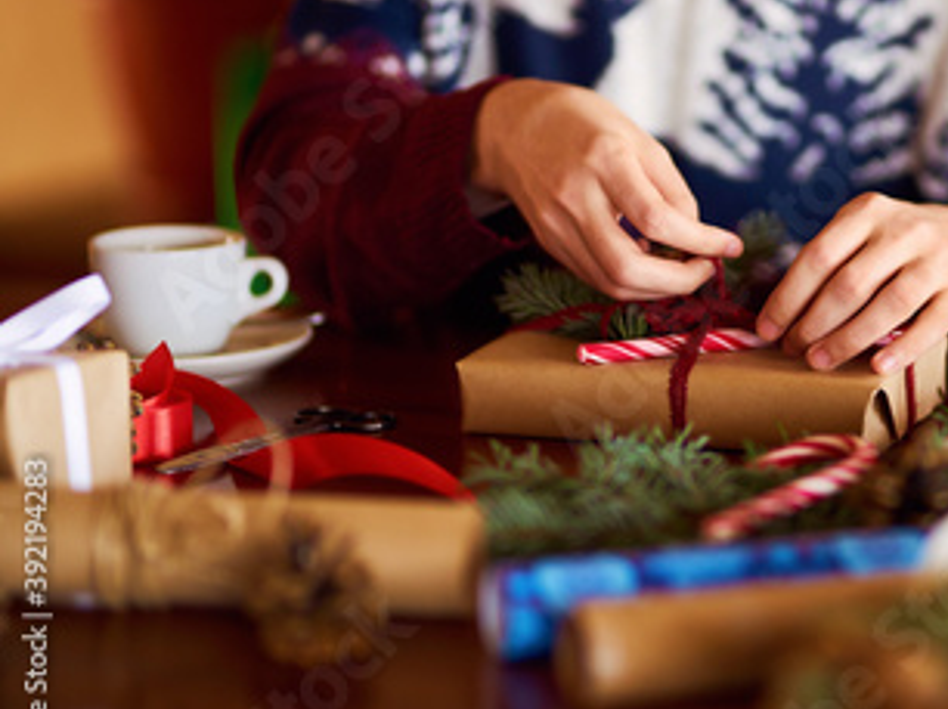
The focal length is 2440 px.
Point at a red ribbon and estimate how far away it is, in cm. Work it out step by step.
Position in the image: (246, 422)
Endpoints: (134, 388), (469, 493)
Apparent span = √((469 - 134)² + (493 - 388)²) = 351 px
Actual span ≈ 16.7 cm
Distance from the camera = focal length · actual span / apparent span = 2440 · 16.7 / 351 = 116.1 cm
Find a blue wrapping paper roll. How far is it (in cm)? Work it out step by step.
Position in the image: (658, 571)
Endpoints: (478, 605), (924, 537)
Apparent span = √((924 - 478)² + (605 - 537)²) = 451 px
Actual span ≈ 17.1 cm
Distance from the camera = focal length · actual span / apparent span = 2440 · 17.1 / 451 = 92.5 cm
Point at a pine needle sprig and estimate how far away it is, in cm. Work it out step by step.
Position in the image: (624, 496)
Endpoints: (478, 496), (841, 503)
Apparent span = √((841 - 478)² + (503 - 496)²) = 363 px
Actual span ≈ 15.3 cm
Distance from the camera = focal length · actual span / apparent span = 2440 · 15.3 / 363 = 102.8 cm
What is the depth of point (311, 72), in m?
1.602
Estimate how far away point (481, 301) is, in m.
1.610
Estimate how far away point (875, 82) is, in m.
1.720
